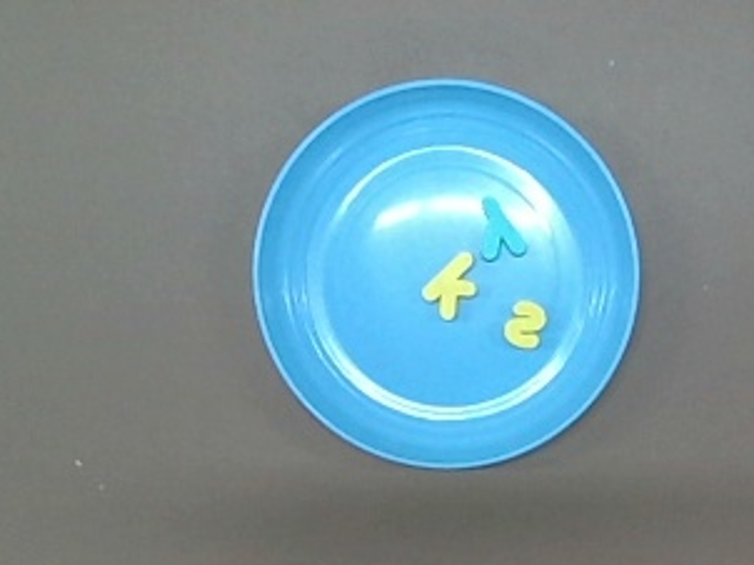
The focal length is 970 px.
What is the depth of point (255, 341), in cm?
52.5
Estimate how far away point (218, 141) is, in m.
0.512
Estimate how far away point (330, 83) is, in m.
0.509
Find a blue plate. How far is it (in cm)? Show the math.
Pixel: (448, 256)
Edge pixels: (446, 81), (446, 466)
Size in the image = 466 − 81 = 385 px
True size ≈ 19.8 cm
Depth = focal length × true size ÷ size in the image = 970 × 19.8 ÷ 385 = 49.9 cm
